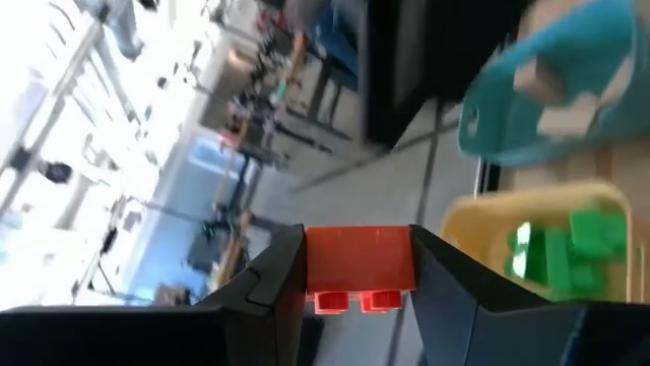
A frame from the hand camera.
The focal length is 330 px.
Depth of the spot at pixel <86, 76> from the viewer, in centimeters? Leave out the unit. 321.9
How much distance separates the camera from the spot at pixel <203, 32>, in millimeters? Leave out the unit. 4006
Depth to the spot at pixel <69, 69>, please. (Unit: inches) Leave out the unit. 110.7
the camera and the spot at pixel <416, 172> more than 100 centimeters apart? yes
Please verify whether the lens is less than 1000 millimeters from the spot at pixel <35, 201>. no
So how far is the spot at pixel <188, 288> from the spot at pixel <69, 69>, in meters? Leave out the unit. 2.318
